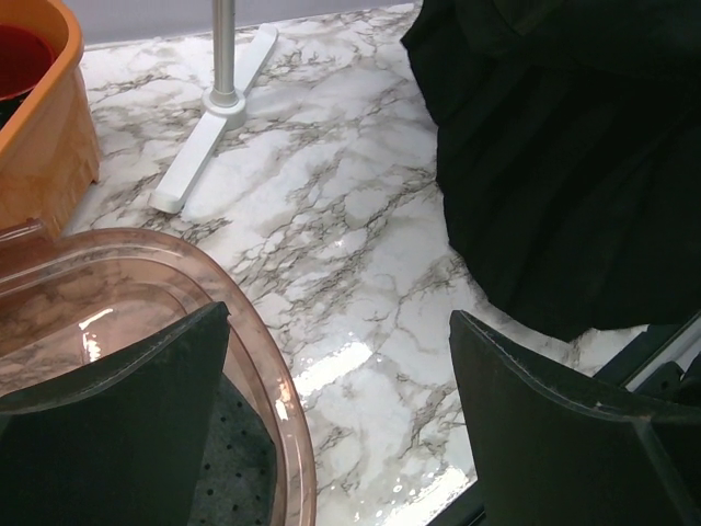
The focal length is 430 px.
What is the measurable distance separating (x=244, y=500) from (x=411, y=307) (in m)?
0.275

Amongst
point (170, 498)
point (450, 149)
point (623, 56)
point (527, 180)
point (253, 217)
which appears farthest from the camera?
point (450, 149)

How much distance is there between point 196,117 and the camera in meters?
0.565

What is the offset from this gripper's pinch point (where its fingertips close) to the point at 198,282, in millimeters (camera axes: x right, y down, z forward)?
(-122, -7, 205)

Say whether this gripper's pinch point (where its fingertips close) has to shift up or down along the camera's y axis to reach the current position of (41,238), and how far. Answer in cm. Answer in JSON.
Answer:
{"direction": "up", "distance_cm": 4.1}

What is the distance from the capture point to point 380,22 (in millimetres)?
779

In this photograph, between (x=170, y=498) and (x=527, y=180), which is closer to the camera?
(x=170, y=498)

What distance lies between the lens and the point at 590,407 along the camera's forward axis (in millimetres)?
68

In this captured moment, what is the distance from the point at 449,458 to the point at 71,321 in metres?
0.392

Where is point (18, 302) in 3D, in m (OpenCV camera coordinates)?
(-0.312, 0.032, 0.395)

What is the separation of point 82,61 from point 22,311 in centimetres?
36.1

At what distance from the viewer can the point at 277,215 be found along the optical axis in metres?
0.521

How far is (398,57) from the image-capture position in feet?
2.423

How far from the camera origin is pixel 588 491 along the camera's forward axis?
0.206 ft

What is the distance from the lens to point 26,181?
1.073 feet

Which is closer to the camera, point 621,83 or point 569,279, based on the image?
point 621,83

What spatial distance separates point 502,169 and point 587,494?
431mm

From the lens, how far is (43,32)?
0.386m

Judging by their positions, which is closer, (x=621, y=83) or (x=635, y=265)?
(x=621, y=83)

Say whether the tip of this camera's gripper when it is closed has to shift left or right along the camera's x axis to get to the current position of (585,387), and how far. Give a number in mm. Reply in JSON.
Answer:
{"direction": "right", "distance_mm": 50}

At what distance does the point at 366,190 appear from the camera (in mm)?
575

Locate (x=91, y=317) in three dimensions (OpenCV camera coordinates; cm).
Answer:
(-25.2, 4.7, 41.0)

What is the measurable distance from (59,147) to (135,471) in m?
0.371

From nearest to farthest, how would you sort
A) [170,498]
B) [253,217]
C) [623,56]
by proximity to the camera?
[170,498] < [623,56] < [253,217]

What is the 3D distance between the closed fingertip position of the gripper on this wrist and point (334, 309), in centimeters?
33.1

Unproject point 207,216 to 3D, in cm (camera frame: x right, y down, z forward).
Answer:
(-16.9, -6.0, 49.7)

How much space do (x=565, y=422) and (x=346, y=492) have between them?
375mm
